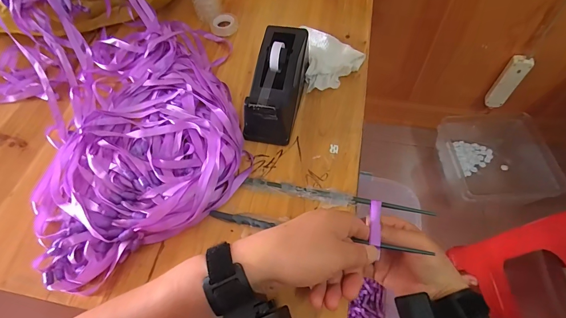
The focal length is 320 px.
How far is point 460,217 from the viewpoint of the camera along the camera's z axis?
3.650 ft

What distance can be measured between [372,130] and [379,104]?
0.13m

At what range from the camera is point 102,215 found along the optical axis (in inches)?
13.55

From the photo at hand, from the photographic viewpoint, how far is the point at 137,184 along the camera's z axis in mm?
364

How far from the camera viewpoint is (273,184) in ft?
1.22

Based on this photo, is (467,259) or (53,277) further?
(467,259)

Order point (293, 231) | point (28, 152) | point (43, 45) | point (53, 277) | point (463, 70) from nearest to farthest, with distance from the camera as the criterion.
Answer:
point (293, 231) < point (53, 277) < point (28, 152) < point (43, 45) < point (463, 70)

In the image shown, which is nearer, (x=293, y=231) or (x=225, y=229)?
(x=293, y=231)

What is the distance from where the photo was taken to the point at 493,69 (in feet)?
3.28

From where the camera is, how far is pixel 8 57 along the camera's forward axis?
48.1cm

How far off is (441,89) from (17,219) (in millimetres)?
1156

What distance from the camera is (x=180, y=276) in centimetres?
26.3

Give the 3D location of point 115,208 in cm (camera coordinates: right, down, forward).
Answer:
(-18.4, 5.4, 35.1)

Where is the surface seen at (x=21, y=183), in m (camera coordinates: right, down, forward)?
(-0.324, 0.031, 0.397)

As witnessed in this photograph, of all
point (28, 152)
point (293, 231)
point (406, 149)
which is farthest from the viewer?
point (406, 149)

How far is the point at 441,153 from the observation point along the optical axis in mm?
1137

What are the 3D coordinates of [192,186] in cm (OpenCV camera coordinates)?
(-10.1, 3.1, 35.7)

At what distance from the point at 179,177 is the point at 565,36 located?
3.504ft

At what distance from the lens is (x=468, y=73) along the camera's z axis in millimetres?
1023

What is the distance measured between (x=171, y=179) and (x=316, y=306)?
209 millimetres

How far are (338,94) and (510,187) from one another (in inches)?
40.10

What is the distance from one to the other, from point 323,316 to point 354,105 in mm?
266

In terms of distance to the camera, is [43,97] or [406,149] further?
[406,149]
